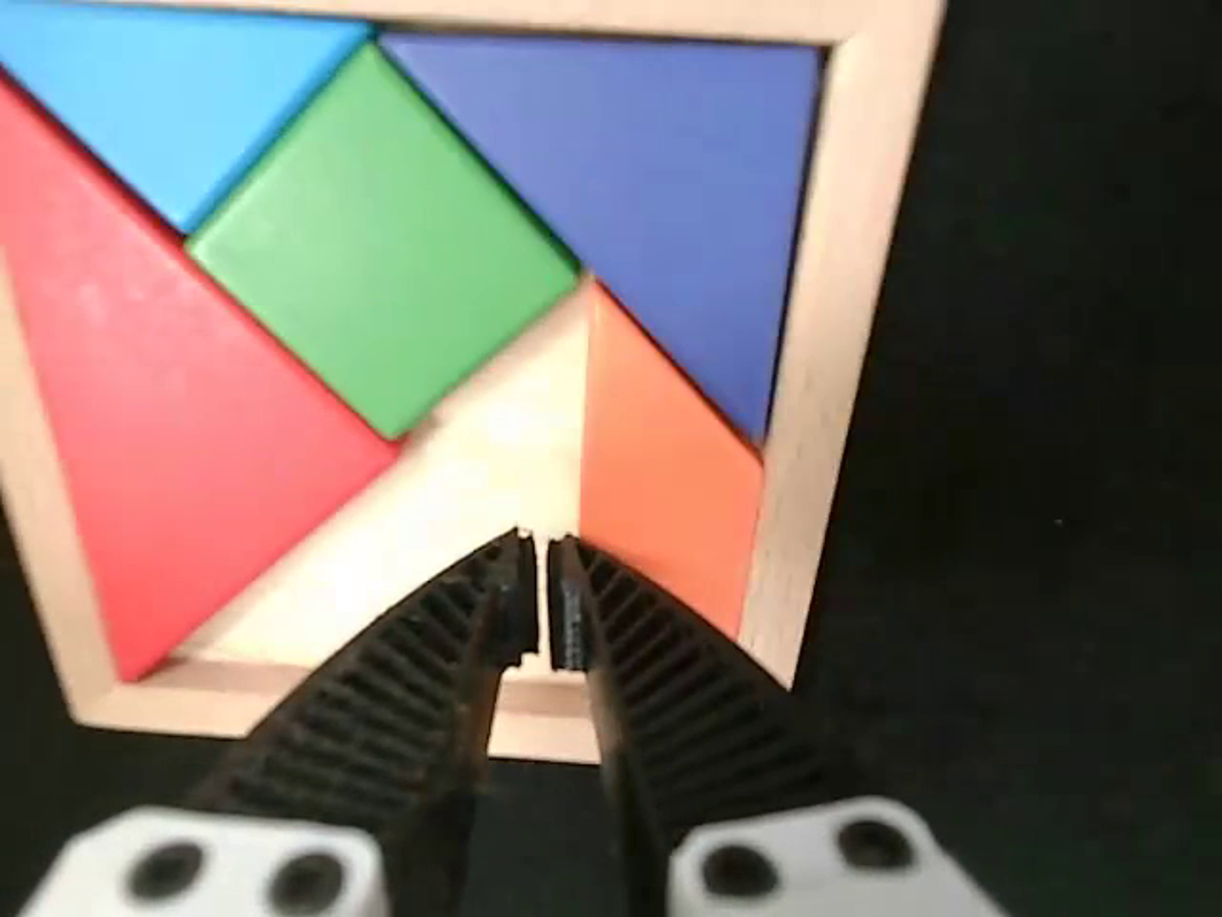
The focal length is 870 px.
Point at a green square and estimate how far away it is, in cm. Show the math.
Location: (375, 247)
Opposite edges: (282, 340), (477, 157)
Size in pixels = √((477 - 282)² + (340 - 157)²) = 267 px
Actual size ≈ 3.6 cm
Depth = focal length · actual size / size in pixels = 870 · 3.6 / 267 = 11.7 cm
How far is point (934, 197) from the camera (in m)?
0.111
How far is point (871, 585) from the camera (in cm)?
13.9
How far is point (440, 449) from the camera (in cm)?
13.1
